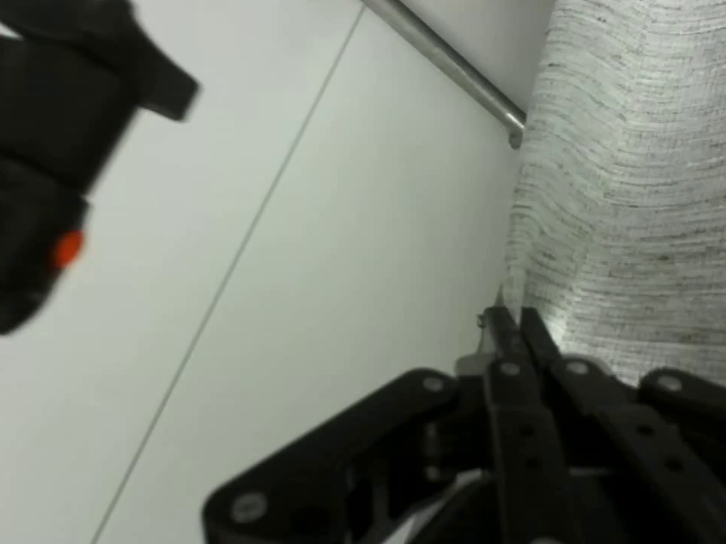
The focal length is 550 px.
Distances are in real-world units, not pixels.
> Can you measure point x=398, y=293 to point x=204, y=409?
around 0.404 metres
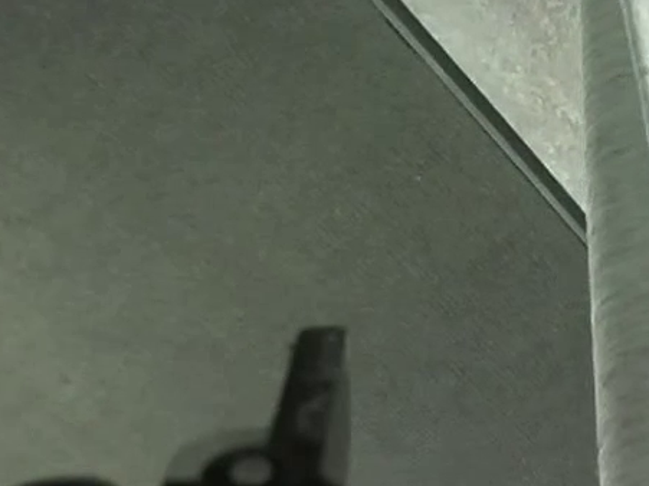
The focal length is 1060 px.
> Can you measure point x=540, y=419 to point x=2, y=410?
around 1.108 metres
